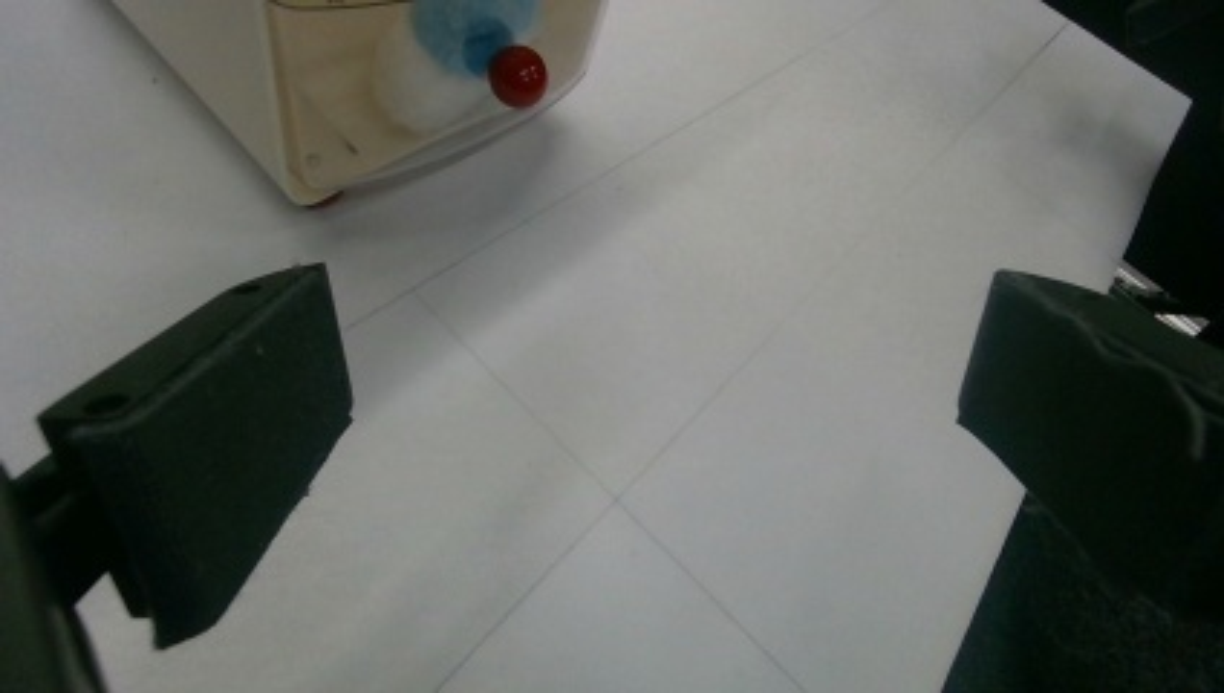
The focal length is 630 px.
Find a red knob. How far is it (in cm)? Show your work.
Pixel: (515, 64)
Edges: (496, 54), (539, 97)
Span in pixels = √((539 − 496)² + (97 − 54)²) = 61 px
Actual span ≈ 1.7 cm
Depth = focal length × actual span ÷ span in pixels = 630 × 1.7 ÷ 61 = 17.6 cm
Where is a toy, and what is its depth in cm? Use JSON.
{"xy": [359, 88], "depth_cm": 17.1}
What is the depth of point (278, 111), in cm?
15.3
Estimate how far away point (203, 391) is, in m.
0.062
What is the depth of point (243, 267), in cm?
18.6
